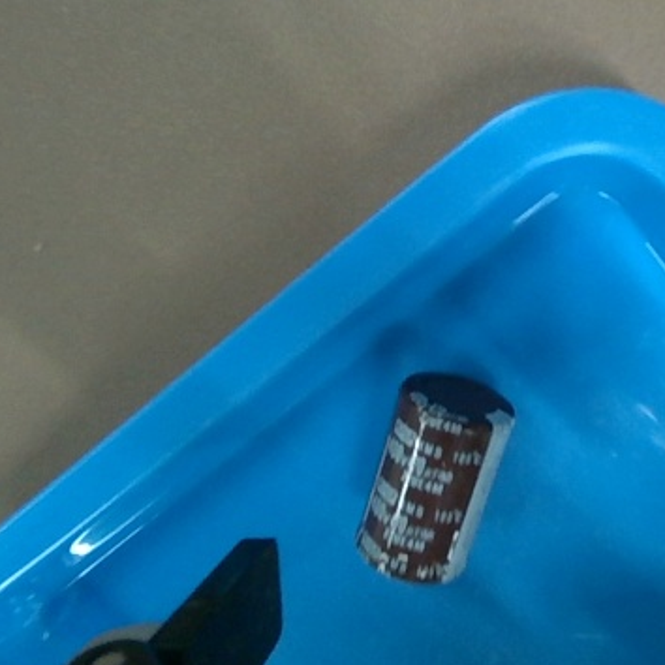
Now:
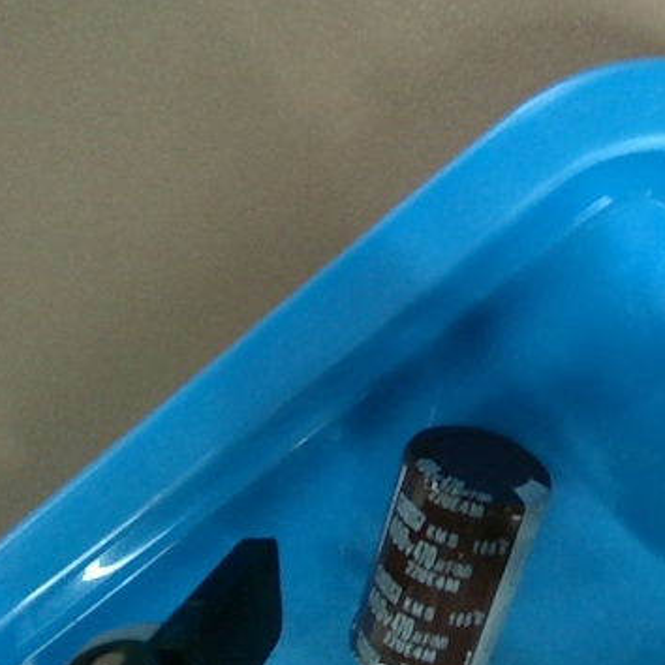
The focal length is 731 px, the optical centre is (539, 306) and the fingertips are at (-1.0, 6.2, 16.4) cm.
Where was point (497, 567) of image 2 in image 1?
[472, 474]
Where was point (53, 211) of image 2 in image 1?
[117, 201]
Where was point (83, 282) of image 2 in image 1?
[137, 258]
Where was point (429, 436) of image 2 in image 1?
[418, 378]
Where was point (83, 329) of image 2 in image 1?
[138, 297]
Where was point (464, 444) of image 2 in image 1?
[446, 384]
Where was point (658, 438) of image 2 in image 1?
[601, 382]
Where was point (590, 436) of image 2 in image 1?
[547, 380]
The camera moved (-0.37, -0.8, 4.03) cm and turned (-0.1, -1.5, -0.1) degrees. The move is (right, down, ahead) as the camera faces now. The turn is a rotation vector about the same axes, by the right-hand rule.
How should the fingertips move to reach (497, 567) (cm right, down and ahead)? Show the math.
Match in image 1: (472, 474)
Lens distortion: small
Without the rotation = (472, 474) rotated by (0.1, 1.5, 0.1) degrees = (491, 472)
Disparity in y = 472 − 567 = -95 px
Pixels from centre = 472 − 306 = 166 px
Depth = (focal length × move down − pixels from centre × move ahead) / disparity = (731 × (-0.8) − 166 × 4.03) / (-95) = (-584.8 − 668.98) / (-95) = -1253.78 / (-95) = 13.2 cm
Right of the camera = (x − centre x) × depth / focal length = (497 − 539) × 13.2 / 731 = -0.8 cm
Down from the camera = (y − centre y) × depth / focal length = (567 − 306) × 13.2 / 731 = 4.7 cm
From the fingertips = (right, down, depth) − fingertips = (-0.8, 4.7, 13.2) − (-1.0, 6.2, 16.4) = (0.2, -1.5, -3.2) cm
Would closing now pinch that exact spot? maybe
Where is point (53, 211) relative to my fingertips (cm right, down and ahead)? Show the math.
Match in image 1: (117, 201)
Lens distortion: small
Without the rotation = (117, 201) rotated by (0.1, 1.5, 0.1) degrees = (142, 201)
Disparity in x = 142 − 53 = 89 px
Pixels from centre = 142 − 539 = -397 px
Depth = (focal length × move right − pixels from centre × move ahead) / disparity = (731 × (-0.37) − (-397) × 4.03) / 89 = (-270.47 − (-1599.91)) / 89 = 1329.44 / 89 = 14.9 cm
Right of the camera = (x − centre x) × depth / focal length = (53 − 539) × 14.9 / 731 = -9.9 cm
Down from the camera = (y − centre y) × depth / focal length = (211 − 306) × 14.9 / 731 = -1.9 cm
From the fingertips = (right, down, depth) − fingertips = (-9.9, -1.9, 14.9) − (-1.0, 6.2, 16.4) = (-8.9, -8.1, -1.5) cm
Would closing now pinch that exact spot? no
